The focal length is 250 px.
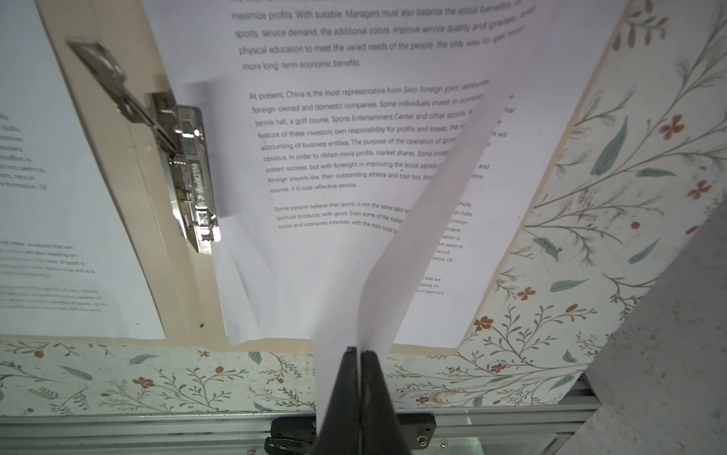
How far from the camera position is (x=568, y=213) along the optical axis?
186mm

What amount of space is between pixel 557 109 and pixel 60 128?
0.927 ft

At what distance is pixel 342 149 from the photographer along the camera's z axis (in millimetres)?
154

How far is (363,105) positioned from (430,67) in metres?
0.040

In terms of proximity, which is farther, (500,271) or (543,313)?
(543,313)

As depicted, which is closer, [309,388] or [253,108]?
[253,108]

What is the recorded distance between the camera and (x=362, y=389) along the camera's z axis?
0.239ft

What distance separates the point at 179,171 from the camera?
0.148m

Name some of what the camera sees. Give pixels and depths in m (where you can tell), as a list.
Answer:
- raised metal clip (188, 169): 0.130 m
- open tan folder (184, 295): 0.203 m
- lifted sheet (397, 267)

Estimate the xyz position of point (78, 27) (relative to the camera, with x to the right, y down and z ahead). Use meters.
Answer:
(-0.134, -0.085, 0.120)

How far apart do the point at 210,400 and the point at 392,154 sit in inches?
12.26

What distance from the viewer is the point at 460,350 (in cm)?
25.8

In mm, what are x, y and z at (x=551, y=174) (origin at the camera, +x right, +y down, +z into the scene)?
(128, -29, 171)

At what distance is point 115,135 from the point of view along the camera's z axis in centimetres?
14.3

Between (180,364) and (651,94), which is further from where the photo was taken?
(180,364)

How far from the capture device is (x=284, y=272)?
197 mm

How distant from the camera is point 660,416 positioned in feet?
0.879

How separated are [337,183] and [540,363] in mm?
291
